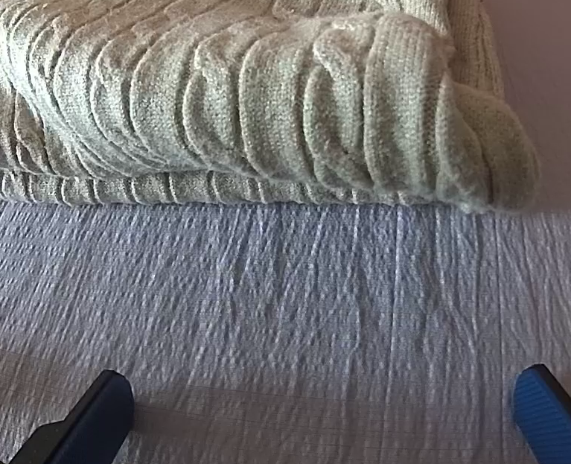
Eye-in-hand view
camera depth of the surface at (x=247, y=431) (m):
0.102
distance camera to the surface at (x=519, y=141) (m):
0.085
nearer of the surface at (x=53, y=321) and the surface at (x=375, y=76):
surface at (x=375, y=76)
d(the surface at (x=519, y=141), the surface at (x=342, y=91)) (m):
0.038
the surface at (x=355, y=413) depth (m):
0.102
distance to the surface at (x=563, y=276) minus distance to the surface at (x=342, y=91) (m):
0.032
straight-line distance the surface at (x=355, y=413) to the surface at (x=563, y=276) (m):
0.074
